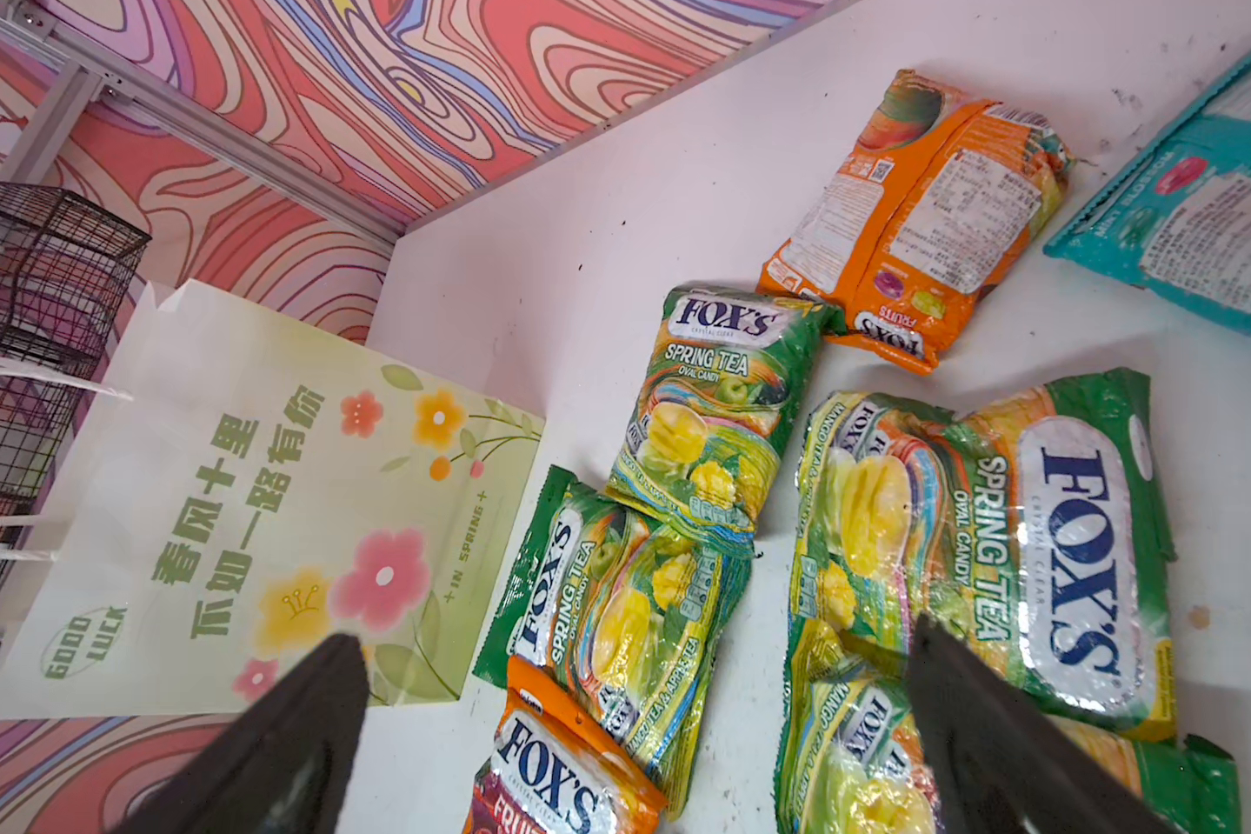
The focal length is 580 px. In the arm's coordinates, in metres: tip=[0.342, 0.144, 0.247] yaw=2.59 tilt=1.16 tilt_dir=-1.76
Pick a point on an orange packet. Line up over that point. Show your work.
Orange packet: pixel (948, 190)
Going straight down, the gripper lands at: (971, 696)
Error right in the picture ≈ 0.060 m, after correcting for the viewing angle (in raw pixels, the point is left of the landing spot)
Error up in the picture ≈ 0.206 m
Picture right, in the arm's axes = (cos(yaw), sin(yaw)) = (cos(2.59), sin(2.59)) = (-0.852, 0.524)
Picture up, in the arm's axes = (-sin(yaw), cos(yaw)) = (-0.524, -0.852)
Move = error right × picture right + error up × picture up = 0.060 × (-0.852, 0.524) + 0.206 × (-0.524, -0.852) = (-0.159, -0.144) m
New position = tip + move = (0.342, 0.144) + (-0.159, -0.144) = (0.183, 0.000) m
Length of the move = √((-0.159)² + (-0.144)²) = 0.215 m
Lined up already (within 0.02 m)? 0.215 ≥ 0.02, so no
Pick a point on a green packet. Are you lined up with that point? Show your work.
Green packet: pixel (617, 603)
Going straight down, the gripper lands at: (971, 696)
Error right in the picture ≈ -0.169 m
Error up in the picture ≈ 0.048 m
Picture right, in the arm's axes = (cos(yaw), sin(yaw)) = (cos(2.59), sin(2.59)) = (-0.852, 0.524)
Picture up, in the arm's axes = (-sin(yaw), cos(yaw)) = (-0.524, -0.852)
Move = error right × picture right + error up × picture up = -0.169 × (-0.852, 0.524) + 0.048 × (-0.524, -0.852) = (0.119, -0.129) m
New position = tip + move = (0.342, 0.144) + (0.119, -0.129) = (0.461, 0.015) m
Length of the move = √(0.119² + (-0.129)²) = 0.176 m
Lined up (within 0.02 m)? 0.176 ≥ 0.02, so no
